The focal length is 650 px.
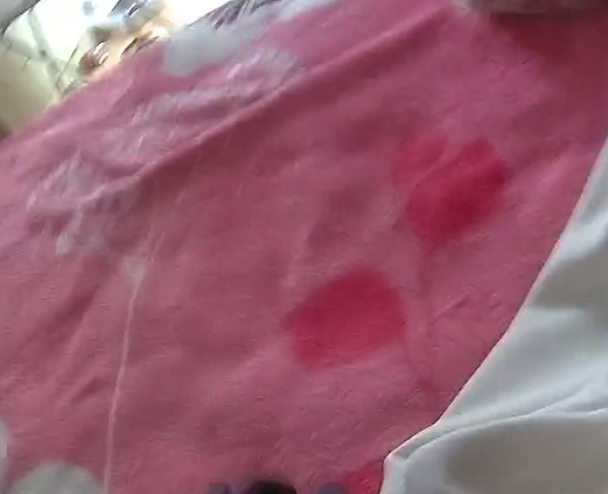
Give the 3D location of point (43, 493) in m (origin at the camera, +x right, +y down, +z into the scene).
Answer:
(-0.106, 0.098, 0.238)

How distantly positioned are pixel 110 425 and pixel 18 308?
5.27 inches

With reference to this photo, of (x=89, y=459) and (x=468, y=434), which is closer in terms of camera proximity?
(x=468, y=434)

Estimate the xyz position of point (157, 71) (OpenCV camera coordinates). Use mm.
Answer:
(-108, -134, 475)

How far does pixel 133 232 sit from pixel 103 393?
3.99 inches

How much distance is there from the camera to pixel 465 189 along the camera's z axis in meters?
0.247

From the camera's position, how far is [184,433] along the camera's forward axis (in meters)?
0.227

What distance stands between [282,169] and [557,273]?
0.523 ft

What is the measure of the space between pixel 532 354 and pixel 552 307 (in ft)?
0.068

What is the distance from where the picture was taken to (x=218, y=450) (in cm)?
21.4

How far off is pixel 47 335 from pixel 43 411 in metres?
0.050

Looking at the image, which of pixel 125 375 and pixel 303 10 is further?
pixel 303 10

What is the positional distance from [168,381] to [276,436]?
0.062 metres

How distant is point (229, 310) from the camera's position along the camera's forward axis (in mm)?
261

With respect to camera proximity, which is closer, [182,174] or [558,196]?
[558,196]

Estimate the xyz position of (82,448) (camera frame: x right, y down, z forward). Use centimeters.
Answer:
(-9.0, 8.0, 24.6)

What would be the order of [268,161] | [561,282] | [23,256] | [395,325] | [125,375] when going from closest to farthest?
[561,282] → [395,325] → [125,375] → [268,161] → [23,256]

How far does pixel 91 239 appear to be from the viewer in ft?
1.154

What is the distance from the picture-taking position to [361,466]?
182 mm

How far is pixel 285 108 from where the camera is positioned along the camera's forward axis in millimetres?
344

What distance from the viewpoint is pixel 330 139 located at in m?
0.309

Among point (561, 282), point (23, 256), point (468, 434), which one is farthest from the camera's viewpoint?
point (23, 256)

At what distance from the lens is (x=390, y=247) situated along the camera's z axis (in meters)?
0.245
